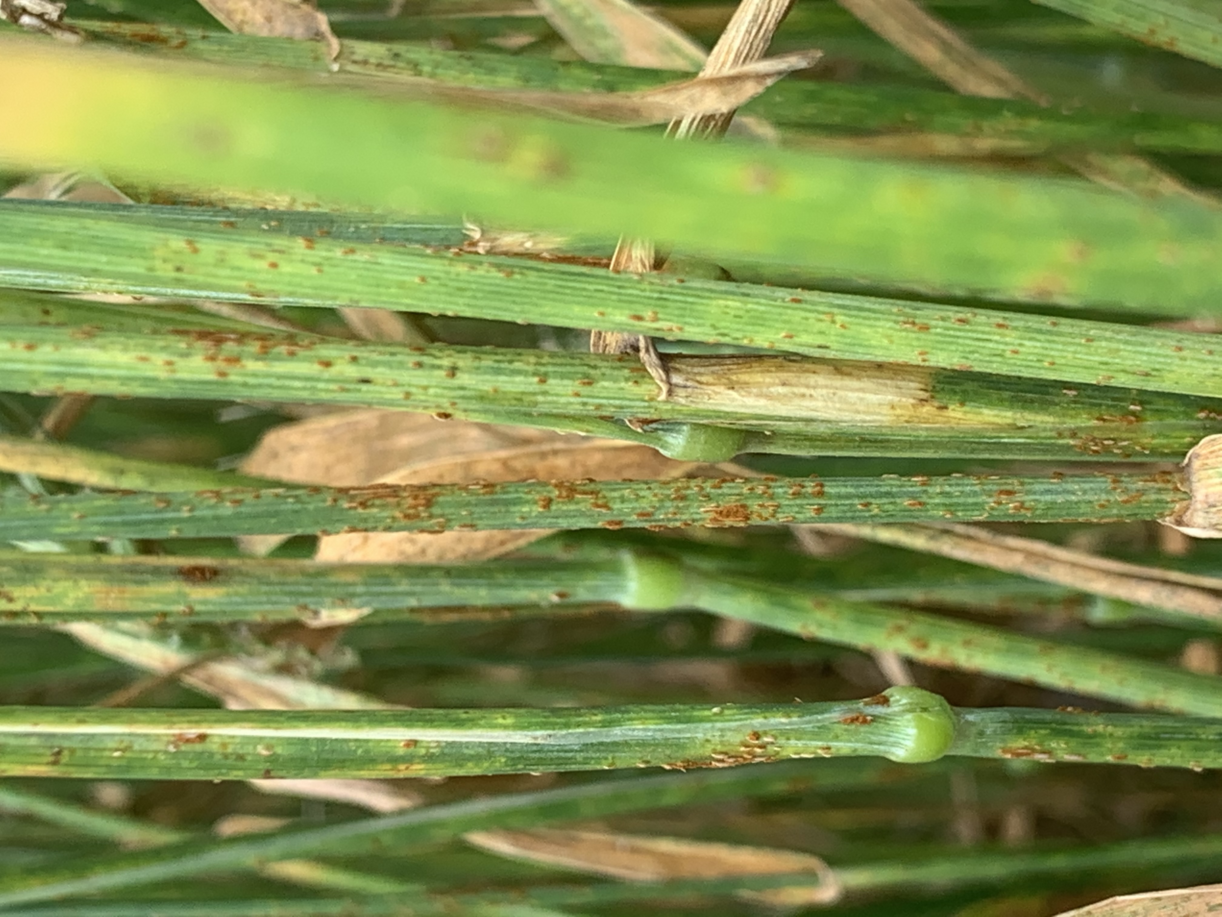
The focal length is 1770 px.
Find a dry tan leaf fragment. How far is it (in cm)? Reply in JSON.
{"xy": [498, 471], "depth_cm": 11.6}
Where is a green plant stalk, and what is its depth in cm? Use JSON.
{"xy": [565, 594], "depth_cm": 11.5}
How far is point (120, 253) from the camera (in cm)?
8.8
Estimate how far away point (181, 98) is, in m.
0.064
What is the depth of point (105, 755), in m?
0.105
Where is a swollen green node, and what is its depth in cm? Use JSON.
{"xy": [699, 441], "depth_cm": 10.0}
